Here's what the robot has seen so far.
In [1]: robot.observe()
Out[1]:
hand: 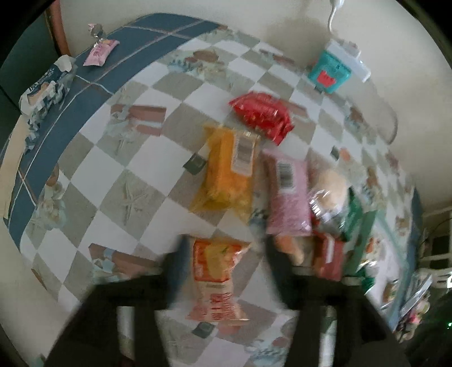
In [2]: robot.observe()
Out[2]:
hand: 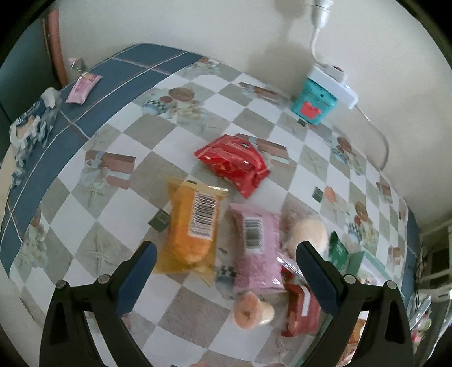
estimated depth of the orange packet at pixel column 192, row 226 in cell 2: 0.159 meters
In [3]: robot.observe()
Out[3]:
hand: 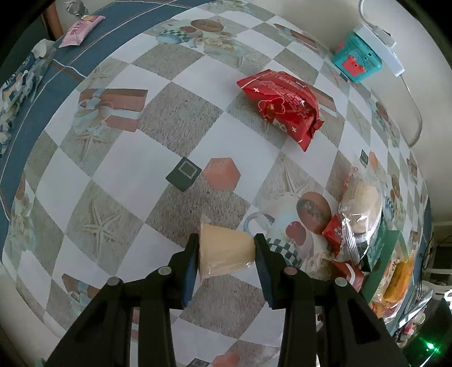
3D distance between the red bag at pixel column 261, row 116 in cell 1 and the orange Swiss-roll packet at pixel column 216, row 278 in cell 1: 0.203 meters
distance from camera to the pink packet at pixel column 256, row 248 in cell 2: 0.173 meters
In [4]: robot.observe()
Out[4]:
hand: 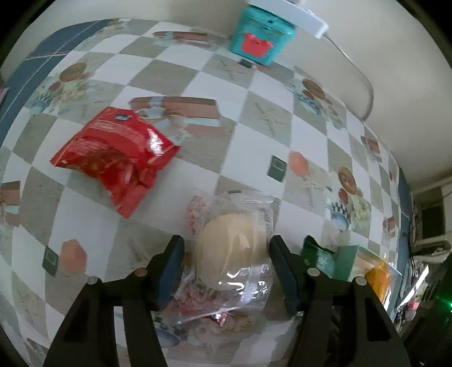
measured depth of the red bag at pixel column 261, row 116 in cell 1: 0.213 meters
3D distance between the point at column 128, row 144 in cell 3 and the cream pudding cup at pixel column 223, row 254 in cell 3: 0.119 meters
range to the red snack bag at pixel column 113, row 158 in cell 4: 0.098 meters
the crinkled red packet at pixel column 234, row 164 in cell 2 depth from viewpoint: 0.211 meters
